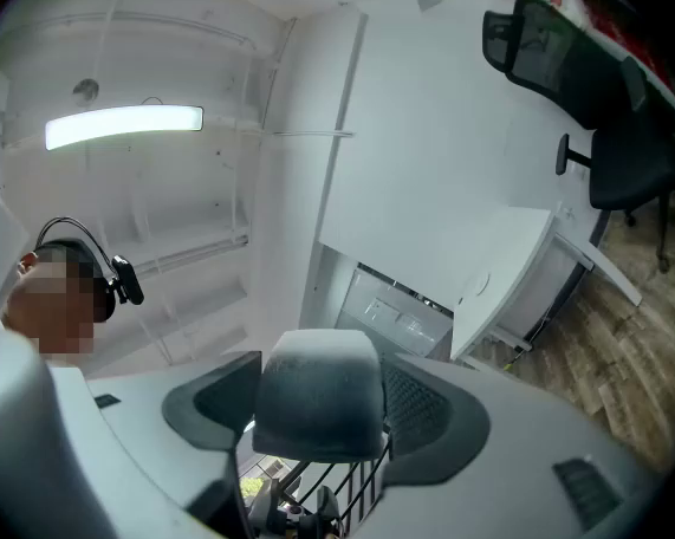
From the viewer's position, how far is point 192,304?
8.048 ft

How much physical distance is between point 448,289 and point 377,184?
1.009m

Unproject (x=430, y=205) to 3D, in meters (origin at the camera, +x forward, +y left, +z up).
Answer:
(1.199, -0.688, 0.467)

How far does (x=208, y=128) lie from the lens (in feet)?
4.403

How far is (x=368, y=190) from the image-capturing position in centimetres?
141.1

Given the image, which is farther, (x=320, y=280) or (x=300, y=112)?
(x=320, y=280)

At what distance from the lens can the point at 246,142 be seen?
1681mm

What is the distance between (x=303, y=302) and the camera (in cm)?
233.1

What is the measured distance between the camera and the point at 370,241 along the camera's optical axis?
156.3cm

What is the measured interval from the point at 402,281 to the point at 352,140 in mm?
1284

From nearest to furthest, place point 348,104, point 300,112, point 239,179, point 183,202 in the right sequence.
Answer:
point 348,104
point 300,112
point 183,202
point 239,179

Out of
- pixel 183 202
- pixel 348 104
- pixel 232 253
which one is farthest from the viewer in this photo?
pixel 232 253

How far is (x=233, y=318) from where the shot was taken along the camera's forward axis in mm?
3499

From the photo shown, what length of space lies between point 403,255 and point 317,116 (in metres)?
1.461

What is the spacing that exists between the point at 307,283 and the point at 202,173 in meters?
1.857

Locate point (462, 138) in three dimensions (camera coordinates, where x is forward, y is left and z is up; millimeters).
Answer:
(911, -857, 865)

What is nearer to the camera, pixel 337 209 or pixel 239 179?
pixel 337 209

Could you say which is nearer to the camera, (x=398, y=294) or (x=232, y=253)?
(x=232, y=253)

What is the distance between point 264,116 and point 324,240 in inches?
63.96

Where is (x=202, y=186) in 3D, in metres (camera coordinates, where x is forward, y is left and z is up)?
(1.682, 1.600, 1.006)

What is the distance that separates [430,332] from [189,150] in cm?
524.2

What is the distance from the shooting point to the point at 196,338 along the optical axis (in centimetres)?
279.4

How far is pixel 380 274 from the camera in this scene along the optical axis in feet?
13.170
